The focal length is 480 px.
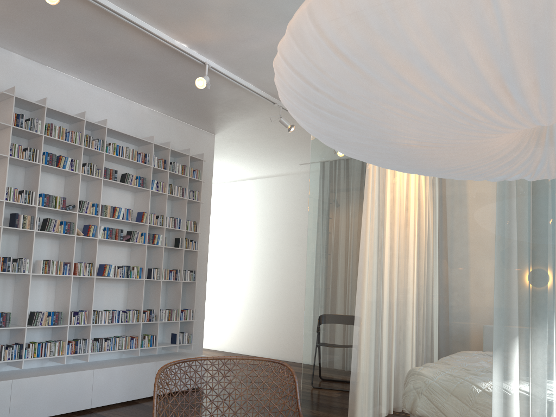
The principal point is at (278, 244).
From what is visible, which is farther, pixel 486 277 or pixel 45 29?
pixel 45 29

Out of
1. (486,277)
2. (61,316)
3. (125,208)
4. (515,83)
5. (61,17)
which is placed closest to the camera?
(515,83)

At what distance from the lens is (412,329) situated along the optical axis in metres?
2.59

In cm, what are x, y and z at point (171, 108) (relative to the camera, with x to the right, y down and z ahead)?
(-107, -136, 481)

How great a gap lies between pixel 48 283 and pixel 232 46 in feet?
7.83

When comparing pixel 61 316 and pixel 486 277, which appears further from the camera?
pixel 61 316

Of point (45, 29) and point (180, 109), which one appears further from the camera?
point (180, 109)

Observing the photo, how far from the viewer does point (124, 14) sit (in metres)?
3.10

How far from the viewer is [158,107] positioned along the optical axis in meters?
4.78

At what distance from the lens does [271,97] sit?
4.39m

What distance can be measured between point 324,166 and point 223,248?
506cm

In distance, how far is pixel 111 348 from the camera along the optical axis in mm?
4186

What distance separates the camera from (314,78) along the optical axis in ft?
3.62

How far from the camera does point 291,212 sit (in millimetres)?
7169

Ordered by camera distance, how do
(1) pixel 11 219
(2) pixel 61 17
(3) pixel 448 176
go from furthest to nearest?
(1) pixel 11 219 → (2) pixel 61 17 → (3) pixel 448 176

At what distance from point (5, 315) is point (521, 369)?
11.0 feet

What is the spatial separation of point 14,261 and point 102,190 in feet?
3.01

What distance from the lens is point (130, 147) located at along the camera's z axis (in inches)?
182

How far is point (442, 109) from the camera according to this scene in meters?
1.05

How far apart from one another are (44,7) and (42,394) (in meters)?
2.68

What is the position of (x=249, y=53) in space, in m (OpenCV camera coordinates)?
(-0.21, -1.43, 3.60)

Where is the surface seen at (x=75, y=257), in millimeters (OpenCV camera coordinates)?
(-1750, 108, 4144)

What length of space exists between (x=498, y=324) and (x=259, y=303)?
5.21 metres
